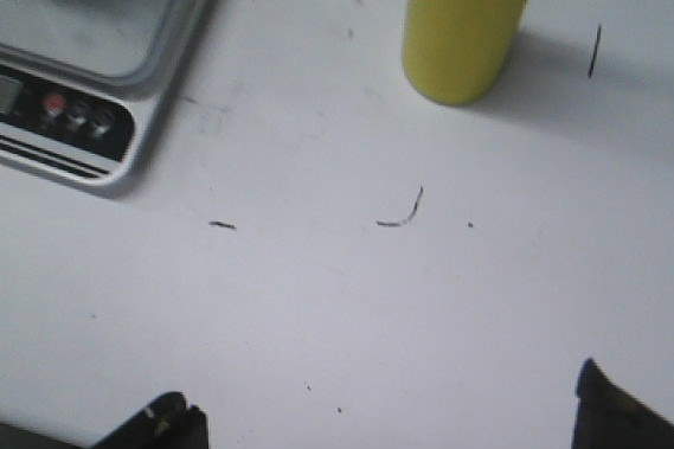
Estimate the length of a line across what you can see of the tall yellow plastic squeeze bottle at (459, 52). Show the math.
True size ≈ 6.1 cm
Opposite edges: (403, 52), (506, 52)
Size in the image = 506 - 403 = 103 px
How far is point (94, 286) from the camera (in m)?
0.331
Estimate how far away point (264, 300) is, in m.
0.333
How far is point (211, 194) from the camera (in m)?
0.348
